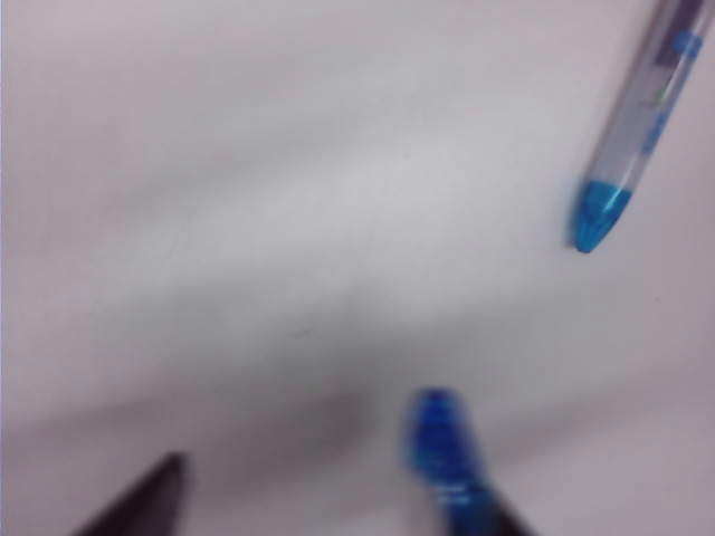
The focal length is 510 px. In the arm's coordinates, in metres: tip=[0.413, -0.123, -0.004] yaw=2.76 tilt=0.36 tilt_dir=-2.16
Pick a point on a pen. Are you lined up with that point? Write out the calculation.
Pen: at (639, 127)
Spot straight below the gripper: (320, 392)
Error right in the picture ≈ 0.076 m
Error up in the picture ≈ 0.068 m
Picture right, in the arm's axes = (cos(yaw), sin(yaw)) = (cos(2.76), sin(2.76)) = (-0.928, 0.372)
Picture up, in the arm's axes = (-sin(yaw), cos(yaw)) = (-0.372, -0.928)
Move = error right × picture right + error up × picture up = 0.076 × (-0.928, 0.372) + 0.068 × (-0.372, -0.928) = (-0.096, -0.035) m
Goal = tip + move = (0.413, -0.123) + (-0.096, -0.035) = (0.317, -0.158) m
Distance to move = √((-0.096)² + (-0.035)²) = 0.102 m
Lined up (within 0.02 m)? 0.102 ≥ 0.02, so no
